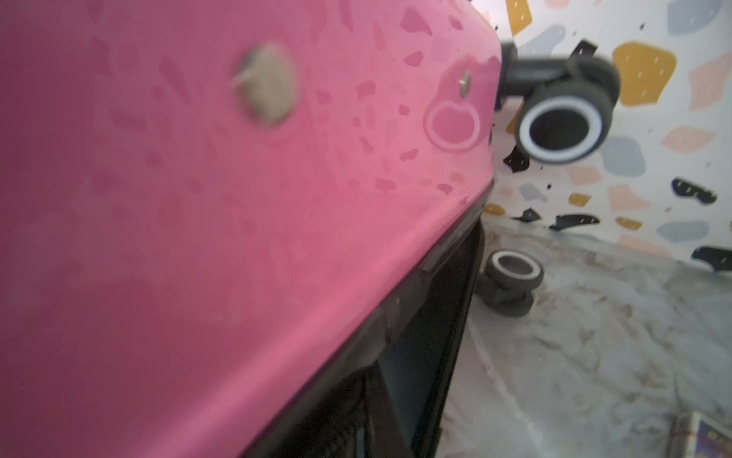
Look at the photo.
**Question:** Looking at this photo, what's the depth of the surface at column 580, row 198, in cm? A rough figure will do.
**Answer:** About 34 centimetres from the camera.

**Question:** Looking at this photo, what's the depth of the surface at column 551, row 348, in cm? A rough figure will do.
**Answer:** About 27 centimetres from the camera.

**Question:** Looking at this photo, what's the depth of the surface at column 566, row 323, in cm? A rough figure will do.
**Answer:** About 28 centimetres from the camera.

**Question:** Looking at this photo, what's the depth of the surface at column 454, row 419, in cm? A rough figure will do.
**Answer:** About 24 centimetres from the camera.

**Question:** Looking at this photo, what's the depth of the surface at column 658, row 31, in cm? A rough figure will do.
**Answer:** About 23 centimetres from the camera.

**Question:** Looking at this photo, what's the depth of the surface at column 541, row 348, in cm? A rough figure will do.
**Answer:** About 27 centimetres from the camera.

